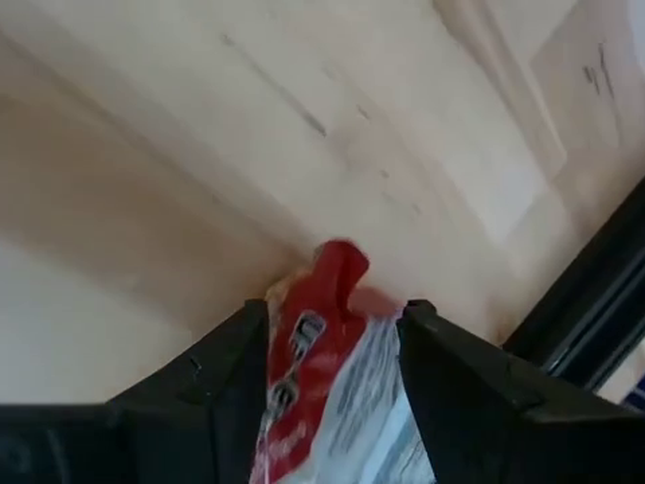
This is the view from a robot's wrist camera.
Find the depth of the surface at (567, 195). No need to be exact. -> The surface at (567, 195) sits about 159 mm away.
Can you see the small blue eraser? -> no
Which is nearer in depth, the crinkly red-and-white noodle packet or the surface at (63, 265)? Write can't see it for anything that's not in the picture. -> Pretty sure it's the surface at (63, 265).
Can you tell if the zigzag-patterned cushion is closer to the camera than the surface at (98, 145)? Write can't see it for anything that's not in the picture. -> can't see it
